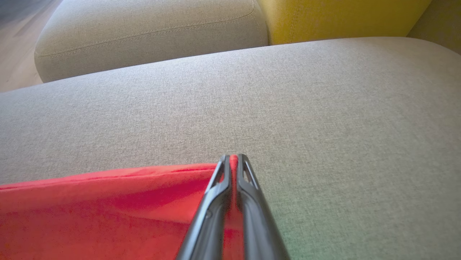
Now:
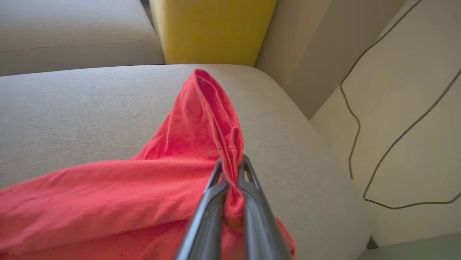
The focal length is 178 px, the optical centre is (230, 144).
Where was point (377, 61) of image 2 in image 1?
out of view
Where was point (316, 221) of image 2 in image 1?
out of view
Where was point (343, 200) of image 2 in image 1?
out of view
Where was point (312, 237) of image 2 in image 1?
out of view
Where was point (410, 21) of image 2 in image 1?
out of view
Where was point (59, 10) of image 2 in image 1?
out of view
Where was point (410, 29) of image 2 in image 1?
out of view
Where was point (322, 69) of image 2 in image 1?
out of view
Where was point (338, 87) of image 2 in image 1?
out of view
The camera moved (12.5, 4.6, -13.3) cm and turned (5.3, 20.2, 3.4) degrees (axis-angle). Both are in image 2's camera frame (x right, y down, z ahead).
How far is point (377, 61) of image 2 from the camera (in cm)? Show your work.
In image 1: out of view, so can't triangulate
Depth by eye ≈ 51.8 cm
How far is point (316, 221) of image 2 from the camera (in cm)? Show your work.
In image 1: out of view, so can't triangulate
Depth by eye ≈ 25.9 cm
